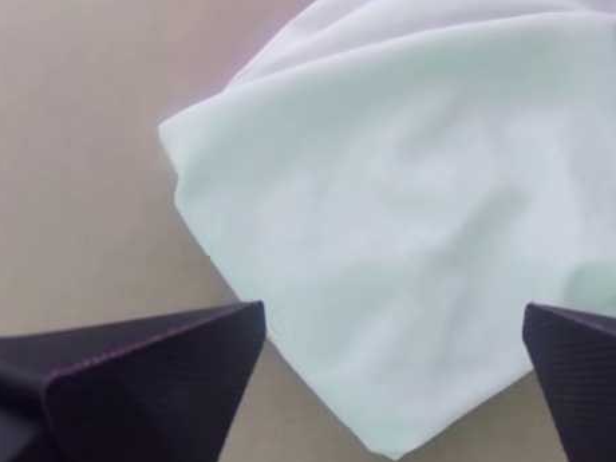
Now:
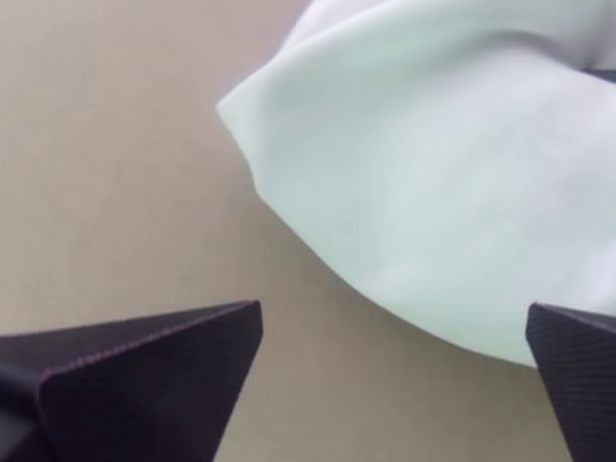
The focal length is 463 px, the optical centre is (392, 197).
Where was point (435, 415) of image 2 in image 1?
hidden
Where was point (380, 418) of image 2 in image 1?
hidden
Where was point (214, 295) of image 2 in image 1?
[204, 302]
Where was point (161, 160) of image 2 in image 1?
[160, 175]
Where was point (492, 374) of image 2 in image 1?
hidden
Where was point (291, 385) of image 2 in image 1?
[271, 388]
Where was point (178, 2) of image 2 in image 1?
[182, 29]
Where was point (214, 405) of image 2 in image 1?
on the gripper
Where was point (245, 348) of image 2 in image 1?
on the gripper
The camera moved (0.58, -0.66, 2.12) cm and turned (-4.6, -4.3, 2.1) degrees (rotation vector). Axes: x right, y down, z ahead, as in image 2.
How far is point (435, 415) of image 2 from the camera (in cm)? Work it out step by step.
In image 1: hidden, so can't triangulate
Estimated depth ≈ 19.7 cm
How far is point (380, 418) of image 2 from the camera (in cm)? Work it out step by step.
In image 1: hidden, so can't triangulate
Estimated depth ≈ 19.0 cm
